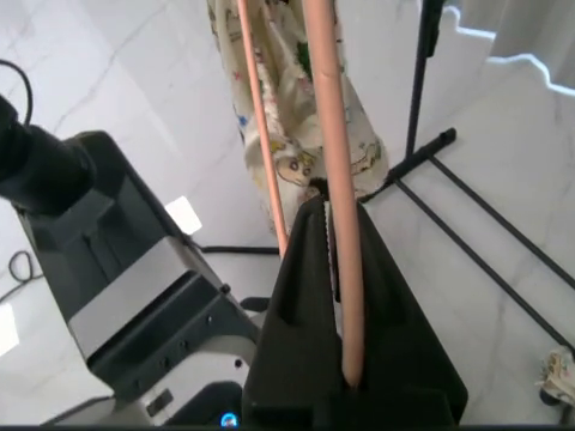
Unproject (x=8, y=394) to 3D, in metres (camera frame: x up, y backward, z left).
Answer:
(-0.535, -1.155, 0.832)

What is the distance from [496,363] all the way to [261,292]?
0.66 meters

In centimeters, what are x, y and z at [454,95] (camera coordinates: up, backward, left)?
(43.7, -138.2, -60.5)

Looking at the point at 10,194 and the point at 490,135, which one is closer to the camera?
the point at 10,194

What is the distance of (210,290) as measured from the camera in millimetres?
392

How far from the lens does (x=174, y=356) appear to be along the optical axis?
0.38 meters

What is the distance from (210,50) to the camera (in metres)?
1.70

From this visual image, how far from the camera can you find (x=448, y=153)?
1277mm

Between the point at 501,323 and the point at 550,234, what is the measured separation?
0.32 meters

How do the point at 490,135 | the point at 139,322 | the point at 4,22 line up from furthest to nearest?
the point at 4,22 → the point at 490,135 → the point at 139,322

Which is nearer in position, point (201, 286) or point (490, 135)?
point (201, 286)

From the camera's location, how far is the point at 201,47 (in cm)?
172.2

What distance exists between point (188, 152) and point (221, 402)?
1223 millimetres

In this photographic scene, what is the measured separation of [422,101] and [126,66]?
1305mm

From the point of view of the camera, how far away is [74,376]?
3.676 ft

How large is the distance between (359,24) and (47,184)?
1552mm

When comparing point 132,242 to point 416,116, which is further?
point 416,116

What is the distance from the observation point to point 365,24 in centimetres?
162.6

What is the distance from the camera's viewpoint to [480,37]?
1.47 m

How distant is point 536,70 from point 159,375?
61.52 inches

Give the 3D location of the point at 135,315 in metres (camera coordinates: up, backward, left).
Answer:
(-0.098, -0.381, 0.149)

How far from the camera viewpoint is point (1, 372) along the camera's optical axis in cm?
119.3

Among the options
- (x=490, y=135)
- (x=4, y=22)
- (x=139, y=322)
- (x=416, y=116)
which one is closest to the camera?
(x=139, y=322)
